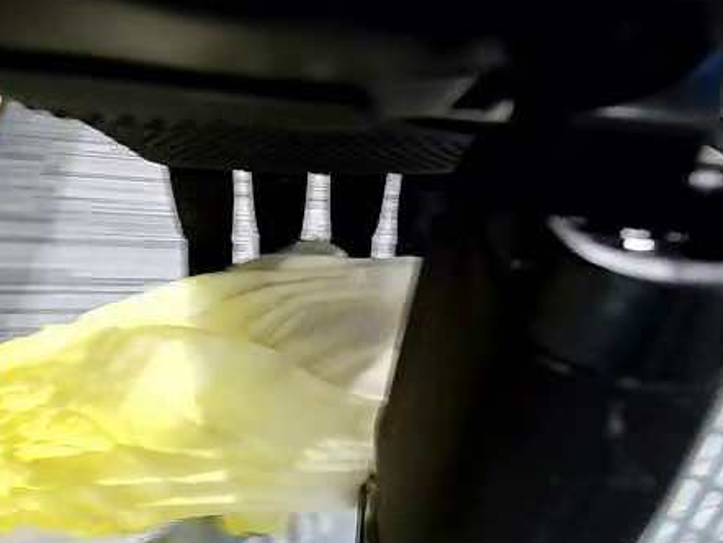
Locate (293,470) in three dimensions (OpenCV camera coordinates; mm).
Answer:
(-13, 39, 95)

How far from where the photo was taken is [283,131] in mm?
70

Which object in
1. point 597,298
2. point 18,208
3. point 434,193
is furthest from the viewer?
point 18,208

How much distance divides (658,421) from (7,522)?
0.414 ft

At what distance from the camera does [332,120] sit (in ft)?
0.213

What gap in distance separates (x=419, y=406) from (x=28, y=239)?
4.115 ft

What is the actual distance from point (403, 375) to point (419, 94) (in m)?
0.035

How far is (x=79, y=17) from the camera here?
0.157 feet

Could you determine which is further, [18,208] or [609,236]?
[18,208]

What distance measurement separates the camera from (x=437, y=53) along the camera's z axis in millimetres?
53

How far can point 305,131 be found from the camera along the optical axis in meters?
0.070

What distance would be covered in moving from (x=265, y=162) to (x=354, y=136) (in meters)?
0.022

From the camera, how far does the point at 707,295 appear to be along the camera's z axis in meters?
0.045

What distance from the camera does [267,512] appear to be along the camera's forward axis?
99 millimetres

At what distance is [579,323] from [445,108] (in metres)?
0.030

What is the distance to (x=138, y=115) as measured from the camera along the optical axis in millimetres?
65

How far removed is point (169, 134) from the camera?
73mm

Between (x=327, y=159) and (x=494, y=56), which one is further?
(x=327, y=159)

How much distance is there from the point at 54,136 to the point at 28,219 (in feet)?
1.346

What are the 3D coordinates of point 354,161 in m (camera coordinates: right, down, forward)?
(-0.001, -0.018, 0.084)

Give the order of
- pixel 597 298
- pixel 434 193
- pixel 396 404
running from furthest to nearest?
pixel 434 193 → pixel 396 404 → pixel 597 298

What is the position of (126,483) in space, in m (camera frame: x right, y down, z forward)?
(-0.048, 0.044, 0.097)

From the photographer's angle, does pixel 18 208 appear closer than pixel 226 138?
No
